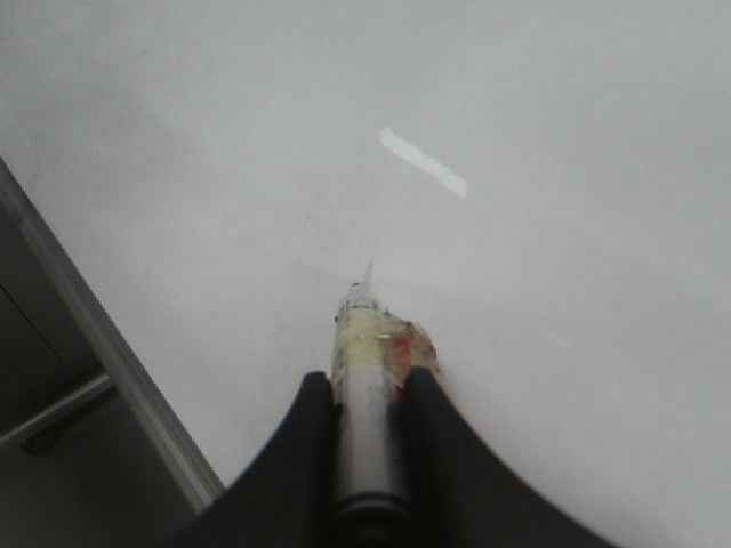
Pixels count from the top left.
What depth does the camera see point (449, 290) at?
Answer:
about 0.191 m
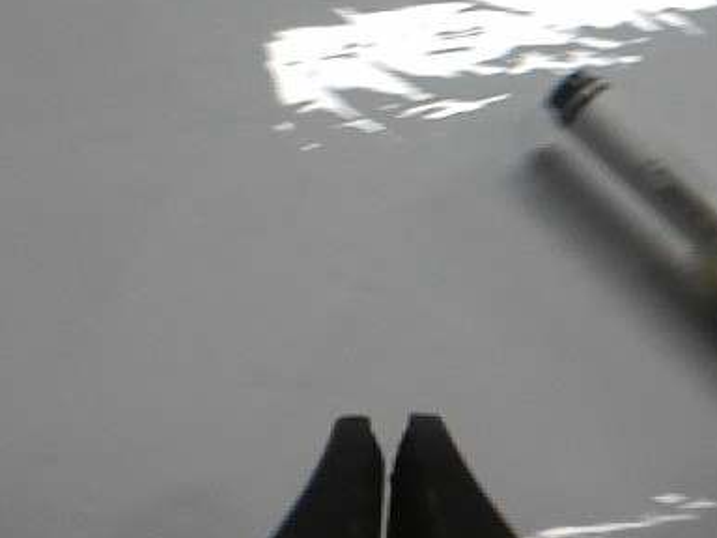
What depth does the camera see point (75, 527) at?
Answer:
about 0.213 m
